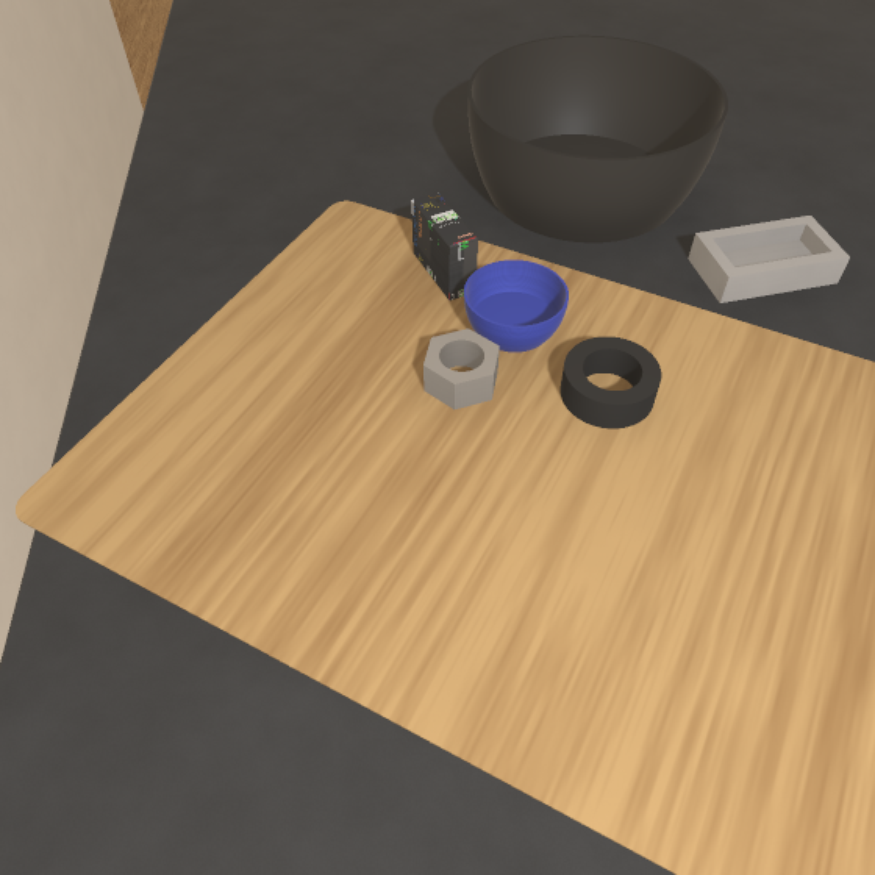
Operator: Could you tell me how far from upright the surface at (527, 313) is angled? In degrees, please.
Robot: 90
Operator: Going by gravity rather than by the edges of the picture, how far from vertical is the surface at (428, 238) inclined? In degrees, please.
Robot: 0
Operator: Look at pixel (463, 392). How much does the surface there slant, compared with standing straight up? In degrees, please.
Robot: 0
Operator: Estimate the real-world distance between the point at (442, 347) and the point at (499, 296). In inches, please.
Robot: 3
